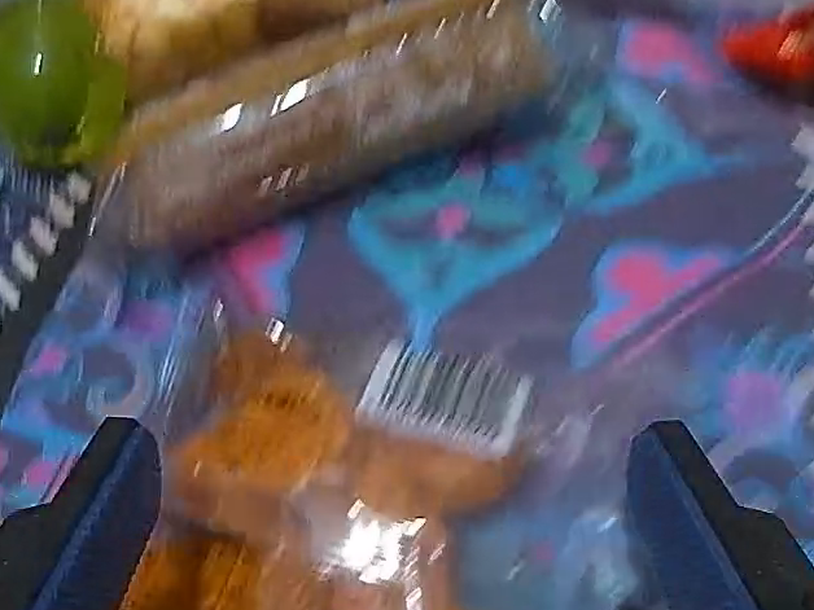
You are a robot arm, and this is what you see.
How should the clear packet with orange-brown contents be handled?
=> Grip it gently and lift it slowly, so that the contents are not crushed and the wrapping is not torn.
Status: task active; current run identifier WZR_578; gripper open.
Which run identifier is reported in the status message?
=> WZR_578
Can you tell whether the long cracker pack at (336,124) is broader than 0.02 meters? Reply YES or NO.
=> YES
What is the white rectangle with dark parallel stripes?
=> A barcode label.
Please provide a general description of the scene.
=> Several items, including packages in shiny transparent wrapping, rest on a purple cloth with a blue and pink floral pattern. A round green object is at the upper left and a red object is at the upper right. Two dark gripper fingers are visible at the lower edges of the slightly blurred image.
Tell me the distance between the camera and the item at (51,86). I need it in m.
=> Around 0.205 meters
